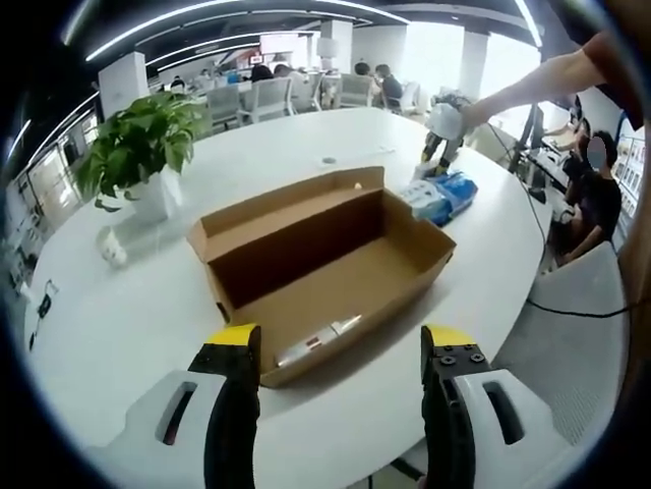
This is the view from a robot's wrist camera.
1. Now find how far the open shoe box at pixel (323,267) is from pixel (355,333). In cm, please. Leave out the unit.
13.5
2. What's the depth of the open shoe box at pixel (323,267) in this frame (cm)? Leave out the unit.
33.8
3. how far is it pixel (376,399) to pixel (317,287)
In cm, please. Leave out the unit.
18.0
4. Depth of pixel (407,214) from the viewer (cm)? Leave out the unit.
32.1
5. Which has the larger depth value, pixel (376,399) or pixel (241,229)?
pixel (241,229)
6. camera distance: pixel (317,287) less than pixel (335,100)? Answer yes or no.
Yes
